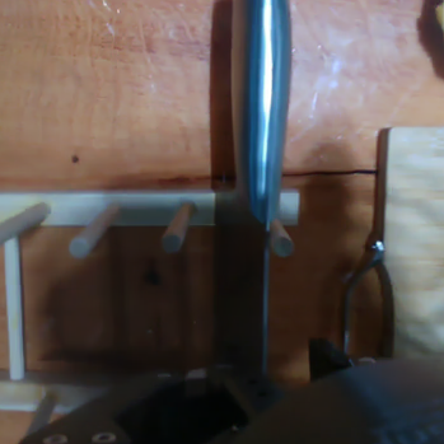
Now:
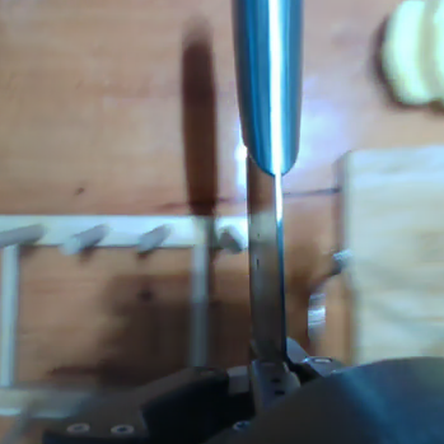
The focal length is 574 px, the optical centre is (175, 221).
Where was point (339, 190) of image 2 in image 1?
[377, 172]
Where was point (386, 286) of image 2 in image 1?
[421, 285]
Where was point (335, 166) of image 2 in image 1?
[377, 141]
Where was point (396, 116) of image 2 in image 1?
out of view
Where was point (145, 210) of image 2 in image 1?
[149, 184]
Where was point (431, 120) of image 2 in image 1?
out of view
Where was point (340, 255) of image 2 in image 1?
[376, 247]
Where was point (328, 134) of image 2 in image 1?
[368, 103]
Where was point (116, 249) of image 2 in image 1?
[114, 227]
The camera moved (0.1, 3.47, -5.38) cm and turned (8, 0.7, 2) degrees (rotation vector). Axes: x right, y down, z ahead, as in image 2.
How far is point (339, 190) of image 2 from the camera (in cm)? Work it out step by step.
Same point in image 1: (377, 172)
Lens distortion: small
Without the rotation = (377, 172) rotated by (-8, -0.7, -2) degrees = (368, 245)
Disparity in y = 245 - 190 = 55 px
Pixels from centre = 245 - 221 = 24 px
Depth = (focal length × move down - pixels from centre × move ahead) / disparity = (574 × 3.47 - 24 × (-5.38)) / 55 = (1991.78 - (-129.12)) / 55 = 2120.9 / 55 = 38.6 cm
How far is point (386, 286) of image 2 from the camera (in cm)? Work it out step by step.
Same point in image 1: (421, 285)
Lens distortion: small
Without the rotation = (421, 285) rotated by (-8, -0.7, -2) degrees = (422, 359)
Disparity in y = 359 - 286 = 73 px
Pixels from centre = 359 - 221 = 138 px
Depth = (focal length × move down - pixels from centre × move ahead) / disparity = (574 × 3.47 - 138 × (-5.38)) / 73 = (1991.78 - (-742.44)) / 73 = 2734.22 / 73 = 37.5 cm
